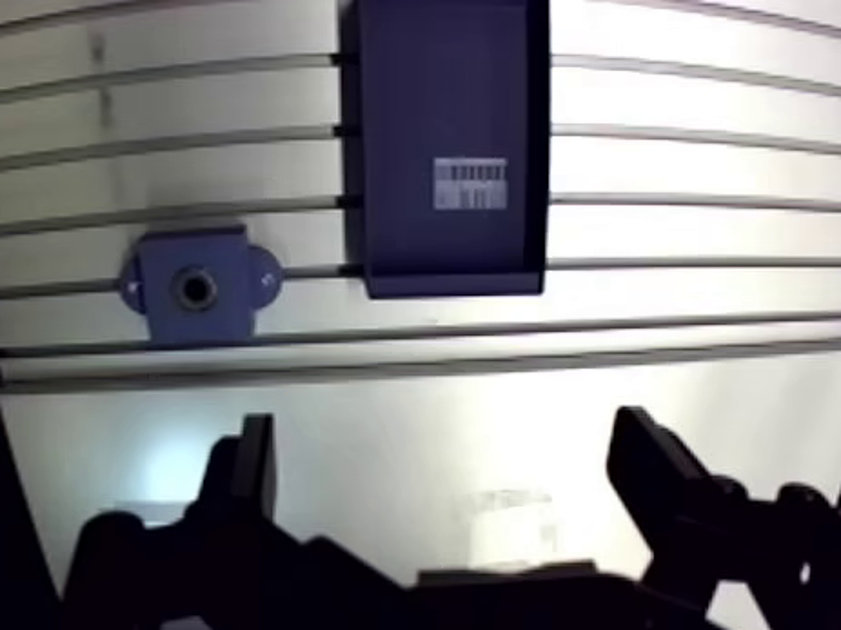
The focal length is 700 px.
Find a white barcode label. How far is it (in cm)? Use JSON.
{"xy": [469, 178], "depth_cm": 46.4}
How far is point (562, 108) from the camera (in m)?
0.448
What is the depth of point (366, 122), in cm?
42.8
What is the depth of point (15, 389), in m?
0.525
